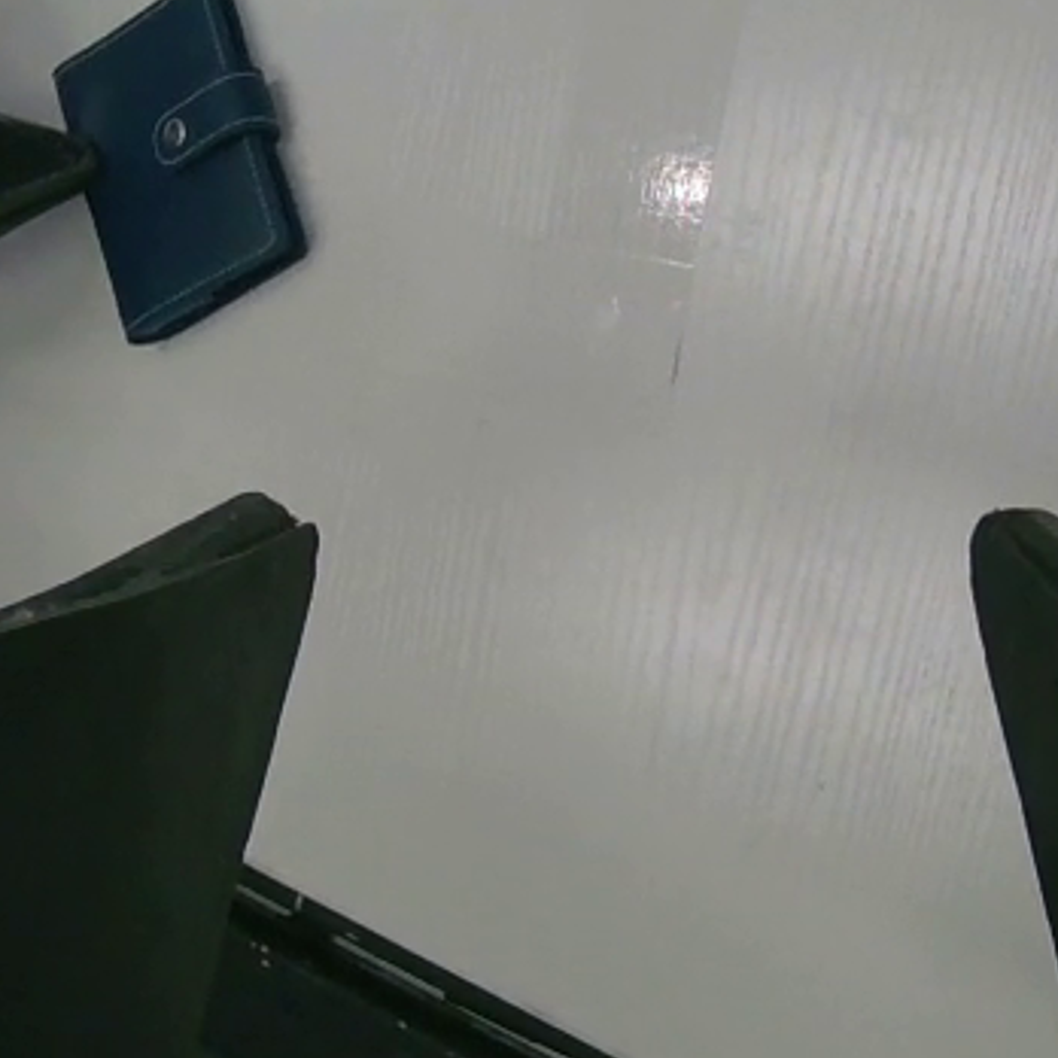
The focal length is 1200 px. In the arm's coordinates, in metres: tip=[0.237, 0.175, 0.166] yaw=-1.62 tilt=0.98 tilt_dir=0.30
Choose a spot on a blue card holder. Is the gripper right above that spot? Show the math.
Blue card holder: at (168, 95)
Going straight down, the gripper lands at: (943, 475)
Error right in the picture ≈ -0.240 m
Error up in the picture ≈ 0.113 m
Picture right, in the arm's axes = (cos(yaw), sin(yaw)) = (cos(-1.62), sin(-1.62)) = (-0.049, -0.999)
Picture up, in the arm's axes = (-sin(yaw), cos(yaw)) = (0.999, -0.049)
Move = error right × picture right + error up × picture up = -0.240 × (-0.049, -0.999) + 0.113 × (0.999, -0.049) = (0.125, 0.234) m
Target = tip + move = (0.237, 0.175) + (0.125, 0.234) = (0.362, 0.409) m
Distance to move = √(0.125² + 0.234²) = 0.265 m
Lined up (within 0.02 m)? 0.265 ≥ 0.02, so no
